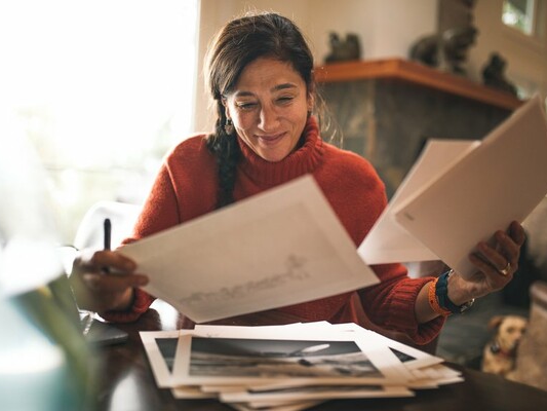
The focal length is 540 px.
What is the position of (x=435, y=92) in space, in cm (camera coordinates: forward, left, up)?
(352, -106, 73)

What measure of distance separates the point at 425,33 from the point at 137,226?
277cm

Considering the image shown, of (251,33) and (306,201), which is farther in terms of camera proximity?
(251,33)

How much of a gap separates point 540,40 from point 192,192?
15.7 ft

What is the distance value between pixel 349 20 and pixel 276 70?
7.36 ft

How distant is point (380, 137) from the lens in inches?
120

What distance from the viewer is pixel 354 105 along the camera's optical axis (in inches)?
120

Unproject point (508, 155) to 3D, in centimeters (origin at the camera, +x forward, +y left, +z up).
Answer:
(60, -26, 6)

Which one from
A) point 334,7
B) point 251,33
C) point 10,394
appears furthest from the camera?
point 334,7

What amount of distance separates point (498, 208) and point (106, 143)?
74.9 inches

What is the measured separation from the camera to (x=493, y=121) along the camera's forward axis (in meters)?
4.15

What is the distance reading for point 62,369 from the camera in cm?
46

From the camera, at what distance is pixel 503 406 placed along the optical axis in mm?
529

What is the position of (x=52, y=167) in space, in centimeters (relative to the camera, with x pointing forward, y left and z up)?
(213, 86, 15)

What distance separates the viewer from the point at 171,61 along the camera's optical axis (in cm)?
245

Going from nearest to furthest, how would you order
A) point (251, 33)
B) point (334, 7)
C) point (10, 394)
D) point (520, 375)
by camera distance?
point (10, 394) → point (251, 33) → point (520, 375) → point (334, 7)

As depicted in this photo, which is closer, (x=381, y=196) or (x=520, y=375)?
(x=381, y=196)

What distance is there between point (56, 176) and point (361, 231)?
4.68ft

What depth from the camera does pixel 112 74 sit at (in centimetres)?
226

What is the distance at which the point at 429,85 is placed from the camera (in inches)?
124

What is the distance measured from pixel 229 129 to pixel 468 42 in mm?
2697

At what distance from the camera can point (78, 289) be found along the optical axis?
67cm

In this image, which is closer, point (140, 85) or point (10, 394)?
point (10, 394)
